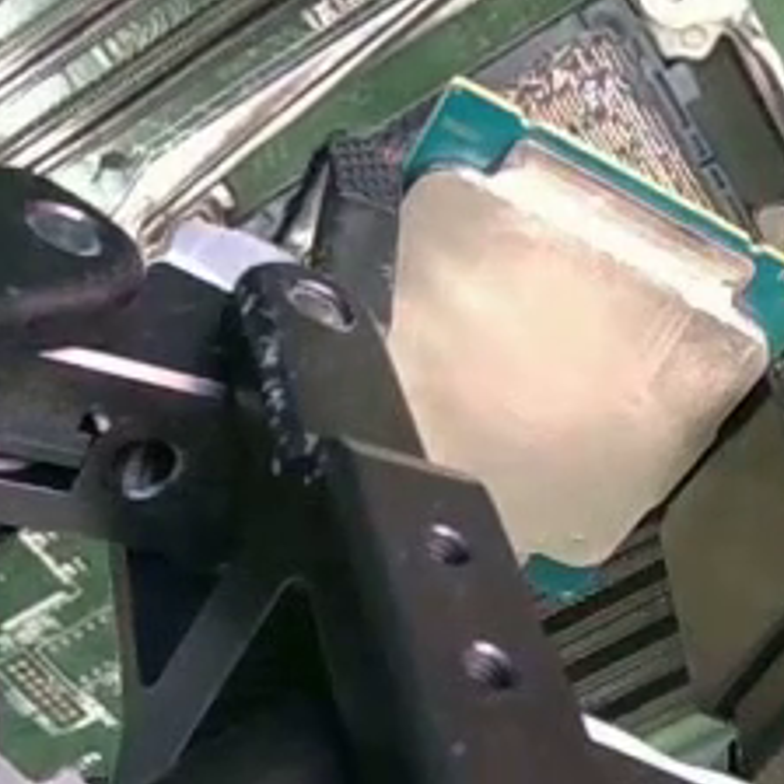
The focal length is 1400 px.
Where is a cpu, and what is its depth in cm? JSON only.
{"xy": [579, 348], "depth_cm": 14.4}
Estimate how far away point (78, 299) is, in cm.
9.9
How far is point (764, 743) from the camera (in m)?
0.121
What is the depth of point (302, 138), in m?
0.177
